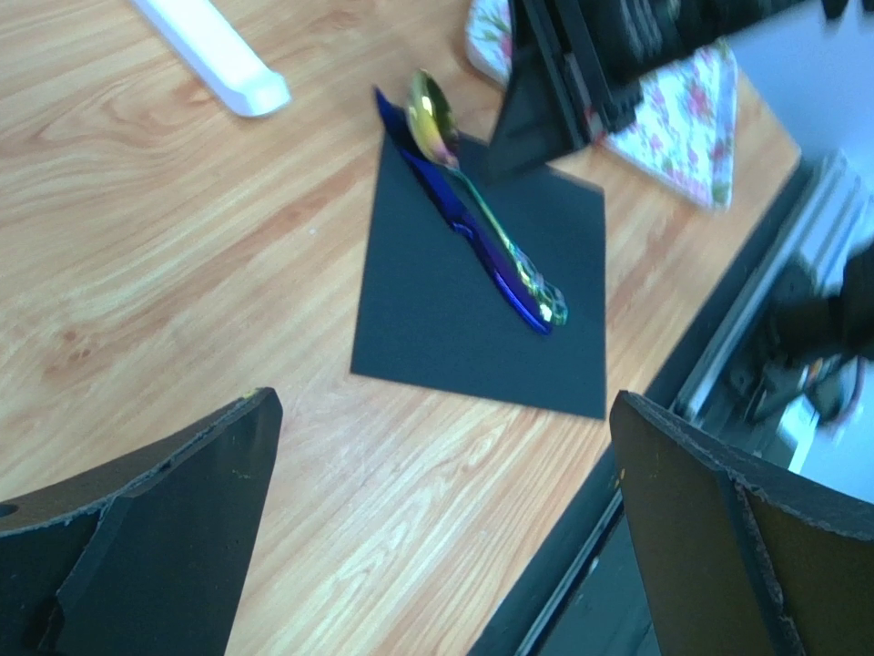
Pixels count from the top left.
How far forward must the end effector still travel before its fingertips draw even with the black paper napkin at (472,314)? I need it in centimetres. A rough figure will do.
Roughly 19 cm.

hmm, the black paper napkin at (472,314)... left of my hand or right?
right

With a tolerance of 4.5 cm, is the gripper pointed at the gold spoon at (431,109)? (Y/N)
N

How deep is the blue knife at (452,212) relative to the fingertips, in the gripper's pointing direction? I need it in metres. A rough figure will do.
Around 0.25 m forward.

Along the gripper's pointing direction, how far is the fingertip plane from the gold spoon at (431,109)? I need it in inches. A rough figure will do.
12 in ahead.

